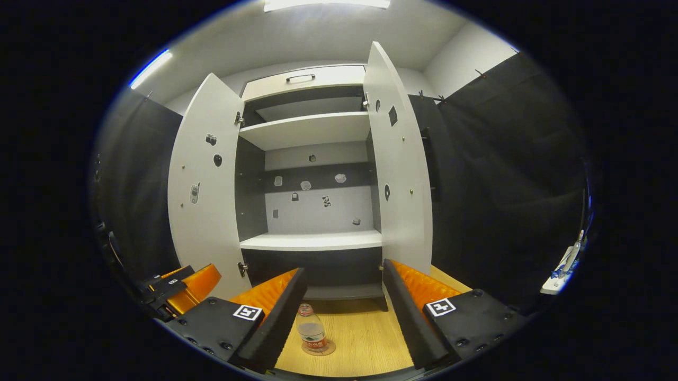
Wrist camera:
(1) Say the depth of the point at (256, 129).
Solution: approx. 493 mm
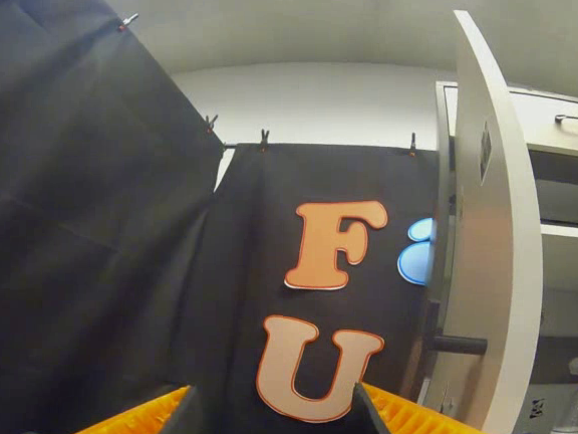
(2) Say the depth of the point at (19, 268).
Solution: approx. 381 mm
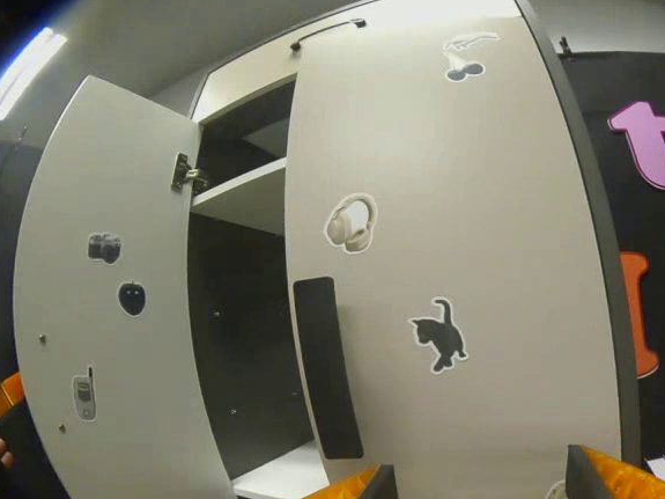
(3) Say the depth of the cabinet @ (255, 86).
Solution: approx. 500 mm
